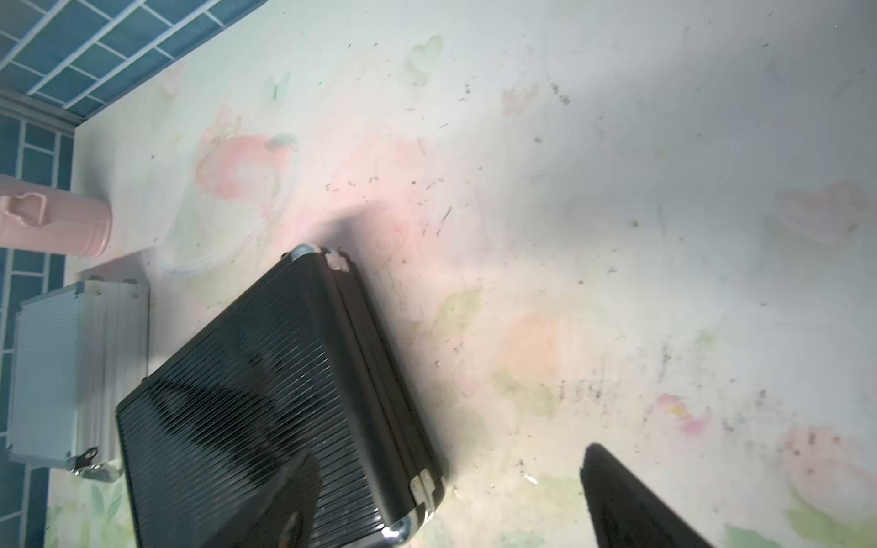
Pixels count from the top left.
### would 9 cm of forward travel leave the gripper short of the black case at x=284, y=379
Yes or no?
Yes.

### The black case at x=284, y=379: left or right of the hand?
Left.

